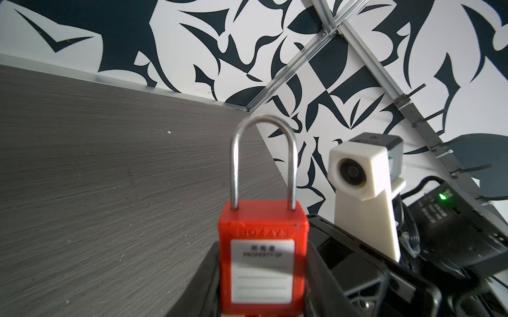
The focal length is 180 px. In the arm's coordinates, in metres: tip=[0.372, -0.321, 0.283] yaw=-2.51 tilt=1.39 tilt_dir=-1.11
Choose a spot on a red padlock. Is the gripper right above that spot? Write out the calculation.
Red padlock: at (263, 228)
Going straight down, the gripper lands: below the picture
Offset right in the picture ≈ -0.020 m
Offset up in the picture ≈ -0.003 m
Picture right, in the arm's axes = (cos(yaw), sin(yaw)) = (cos(-2.51), sin(-2.51)) = (-0.807, -0.590)
Picture up, in the arm's axes = (-sin(yaw), cos(yaw)) = (0.590, -0.807)
Move = offset right * picture right + offset up * picture up = -0.020 * (-0.807, -0.590) + (-0.003) * (0.590, -0.807) = (0.014, 0.014) m
New position = tip + move = (0.372, -0.321) + (0.014, 0.014) = (0.386, -0.307) m
Distance to move = sqrt(0.014^2 + 0.014^2) = 0.01980 m
Lined up (within 0.02 m)? 0.01980 < 0.02, so yes
